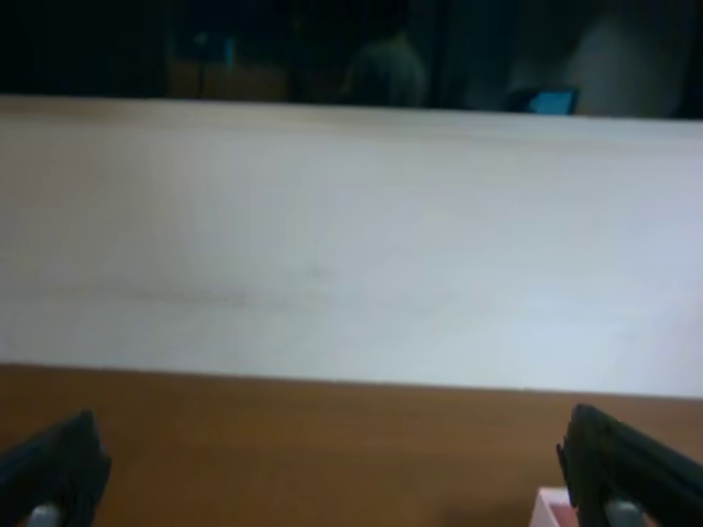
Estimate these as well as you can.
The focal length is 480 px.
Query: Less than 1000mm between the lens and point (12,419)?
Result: Yes.
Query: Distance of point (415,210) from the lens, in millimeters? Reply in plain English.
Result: The camera is 635mm from point (415,210).
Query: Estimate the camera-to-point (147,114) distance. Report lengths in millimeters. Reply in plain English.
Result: 598mm from the camera.
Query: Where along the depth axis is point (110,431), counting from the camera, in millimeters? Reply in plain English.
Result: 575mm, roughly.
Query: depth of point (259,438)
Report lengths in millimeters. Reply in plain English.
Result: Close to 579mm.
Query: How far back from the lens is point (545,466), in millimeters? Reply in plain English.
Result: Point (545,466) sits about 561mm away.
